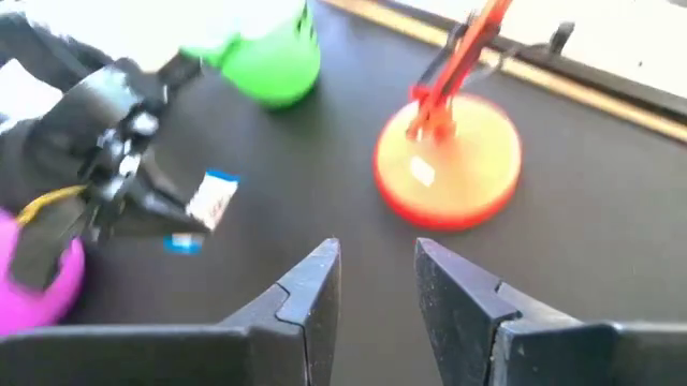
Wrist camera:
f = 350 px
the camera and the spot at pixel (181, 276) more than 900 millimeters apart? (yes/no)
no
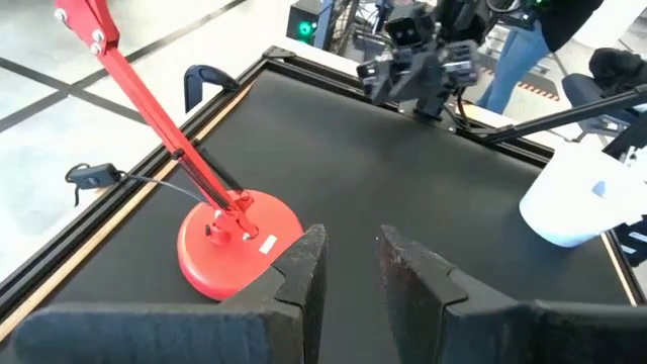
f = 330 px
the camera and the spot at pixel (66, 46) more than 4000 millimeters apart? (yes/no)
no
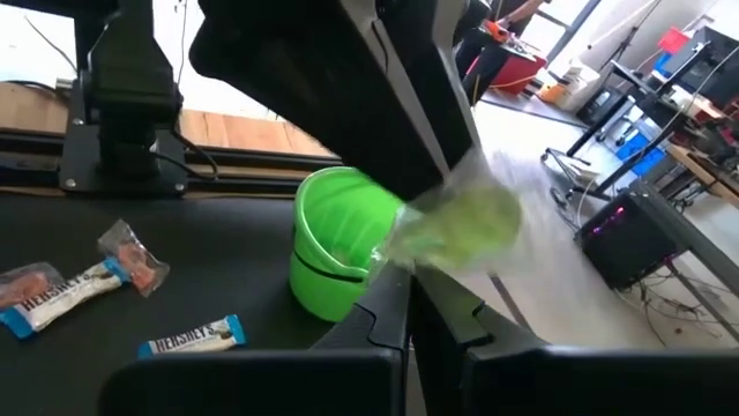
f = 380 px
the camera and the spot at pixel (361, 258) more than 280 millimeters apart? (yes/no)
yes
